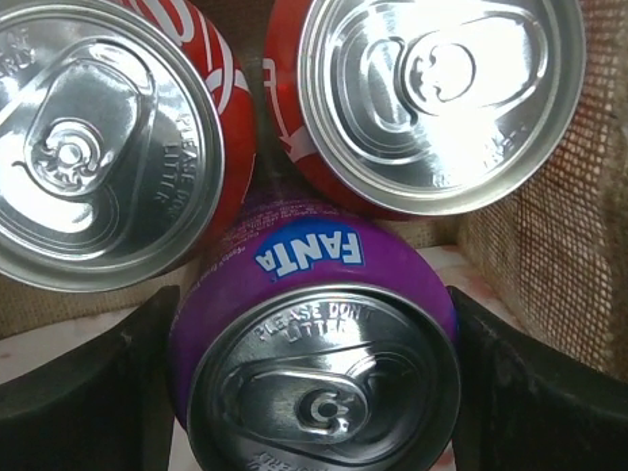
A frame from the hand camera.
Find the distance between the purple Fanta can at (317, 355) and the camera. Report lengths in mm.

99

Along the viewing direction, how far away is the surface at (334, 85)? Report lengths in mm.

96

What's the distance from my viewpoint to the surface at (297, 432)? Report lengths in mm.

103

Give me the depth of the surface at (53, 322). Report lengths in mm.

223

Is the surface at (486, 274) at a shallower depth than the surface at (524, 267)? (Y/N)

N

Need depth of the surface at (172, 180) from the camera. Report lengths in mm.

98

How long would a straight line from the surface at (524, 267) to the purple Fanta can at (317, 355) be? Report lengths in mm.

81

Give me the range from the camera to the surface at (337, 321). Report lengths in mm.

98

